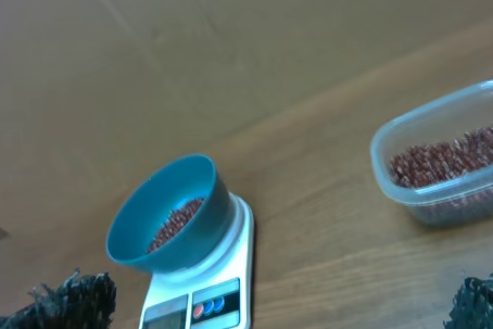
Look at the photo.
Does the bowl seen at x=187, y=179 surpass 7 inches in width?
No.
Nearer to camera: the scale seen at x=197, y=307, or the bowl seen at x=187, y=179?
The scale.
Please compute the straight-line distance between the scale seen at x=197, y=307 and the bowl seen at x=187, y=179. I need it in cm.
About 18.5 centimetres.
